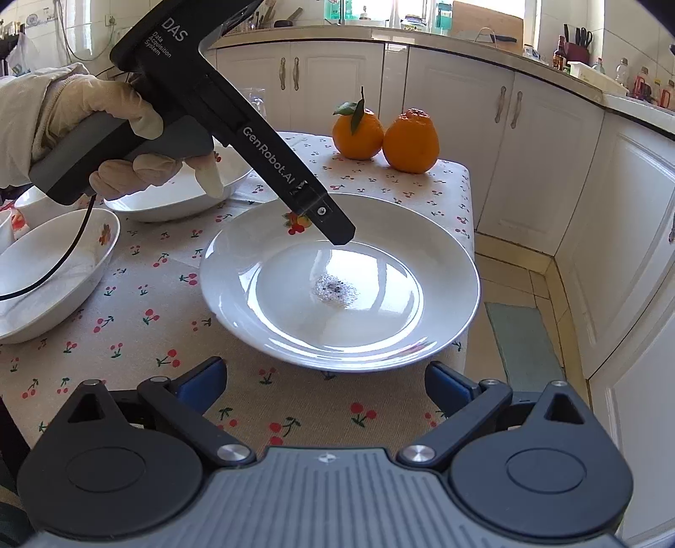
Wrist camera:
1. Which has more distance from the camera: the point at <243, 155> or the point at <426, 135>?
Farther: the point at <426, 135>
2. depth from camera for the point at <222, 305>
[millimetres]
Its depth is about 165 mm.
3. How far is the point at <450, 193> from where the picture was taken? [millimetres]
Looks like 366 mm.
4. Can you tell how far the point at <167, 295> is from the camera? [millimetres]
Depth: 209 mm.
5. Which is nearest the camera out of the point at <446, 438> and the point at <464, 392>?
Pretty sure it's the point at <446, 438>.
